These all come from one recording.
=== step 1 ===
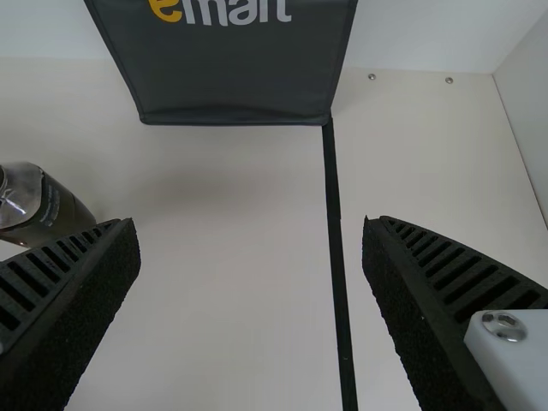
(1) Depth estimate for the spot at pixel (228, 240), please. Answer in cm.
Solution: 45.1
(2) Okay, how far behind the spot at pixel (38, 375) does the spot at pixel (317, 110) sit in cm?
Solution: 45.2
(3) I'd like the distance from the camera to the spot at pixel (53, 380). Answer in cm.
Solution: 6.9
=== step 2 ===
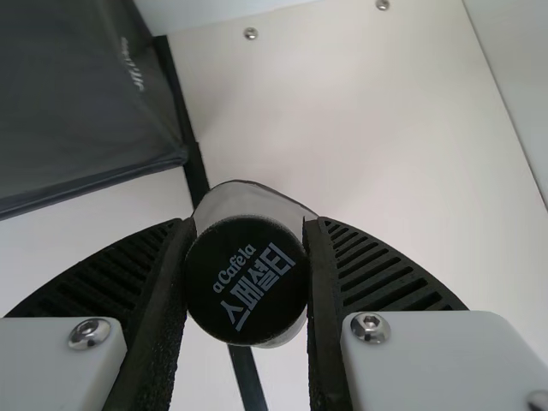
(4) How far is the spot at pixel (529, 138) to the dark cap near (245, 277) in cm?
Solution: 35.0
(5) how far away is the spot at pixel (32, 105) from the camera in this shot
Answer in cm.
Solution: 15.8
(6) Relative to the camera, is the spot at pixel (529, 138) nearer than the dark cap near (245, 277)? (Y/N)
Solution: N
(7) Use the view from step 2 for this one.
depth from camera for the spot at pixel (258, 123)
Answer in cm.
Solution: 31.6
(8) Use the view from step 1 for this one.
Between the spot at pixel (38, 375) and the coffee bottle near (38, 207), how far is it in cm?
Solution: 30.6
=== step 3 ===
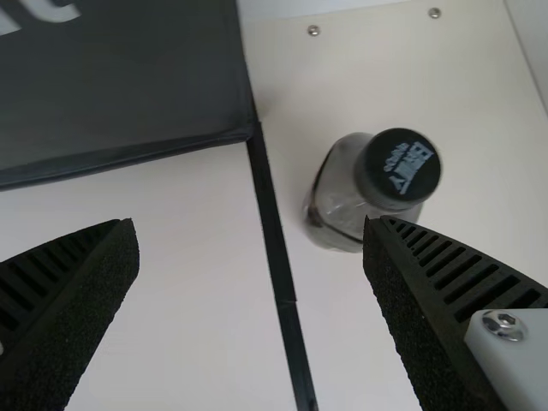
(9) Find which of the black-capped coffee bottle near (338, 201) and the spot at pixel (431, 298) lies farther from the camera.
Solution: black-capped coffee bottle near (338, 201)
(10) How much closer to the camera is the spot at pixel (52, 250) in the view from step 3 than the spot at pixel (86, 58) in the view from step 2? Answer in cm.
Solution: 5.5
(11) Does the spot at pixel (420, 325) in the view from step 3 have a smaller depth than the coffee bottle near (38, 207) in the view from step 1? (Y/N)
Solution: Y
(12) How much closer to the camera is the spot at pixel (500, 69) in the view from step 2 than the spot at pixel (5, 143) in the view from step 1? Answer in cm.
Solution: 17.1
